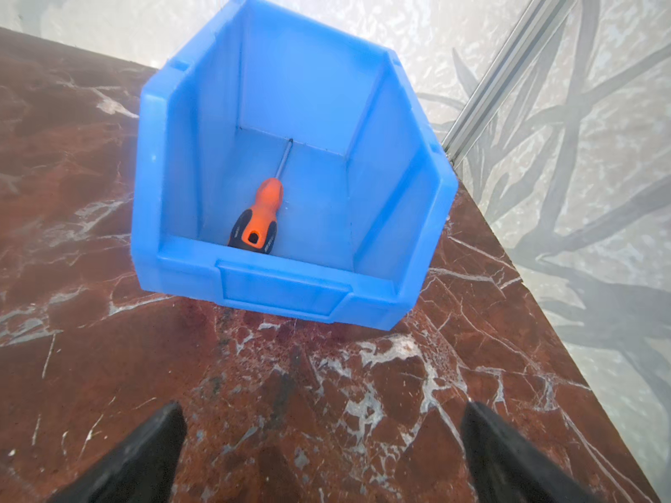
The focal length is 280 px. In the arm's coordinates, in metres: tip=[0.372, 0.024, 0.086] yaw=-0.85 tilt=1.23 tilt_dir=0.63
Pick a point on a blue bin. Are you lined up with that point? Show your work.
Blue bin: pixel (290, 296)
Where the gripper would land if lowered vertically: (280, 459)
Error right in the picture ≈ -0.006 m (as if seen from straight overhead; perspective puts the point's pixel right of the landing spot)
Error up in the picture ≈ 0.067 m
Picture right, in the arm's axes = (cos(yaw), sin(yaw)) = (cos(-0.85), sin(-0.85)) = (0.660, -0.751)
Picture up, in the arm's axes = (-sin(yaw), cos(yaw)) = (0.751, 0.660)
Move = error right × picture right + error up × picture up = -0.006 × (0.660, -0.751) + 0.067 × (0.751, 0.660) = (0.046, 0.049) m
Target = tip + move = (0.372, 0.024) + (0.046, 0.049) = (0.418, 0.073) m
Length of the move = √(0.046² + 0.049²) = 0.067 m
Lined up (within 0.02 m)? 0.067 ≥ 0.02, so no
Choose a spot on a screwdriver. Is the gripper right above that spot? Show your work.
Screwdriver: pixel (263, 208)
Where the gripper would land if lowered vertically: (280, 459)
Error right in the picture ≈ -0.031 m
Error up in the picture ≈ 0.139 m
Picture right, in the arm's axes = (cos(yaw), sin(yaw)) = (cos(-0.85), sin(-0.85)) = (0.660, -0.751)
Picture up, in the arm's axes = (-sin(yaw), cos(yaw)) = (0.751, 0.660)
Move = error right × picture right + error up × picture up = -0.031 × (0.660, -0.751) + 0.139 × (0.751, 0.660) = (0.084, 0.115) m
Target = tip + move = (0.372, 0.024) + (0.084, 0.115) = (0.456, 0.139) m
Length of the move = √(0.084² + 0.115²) = 0.142 m
Lined up (within 0.02 m)? 0.142 ≥ 0.02, so no
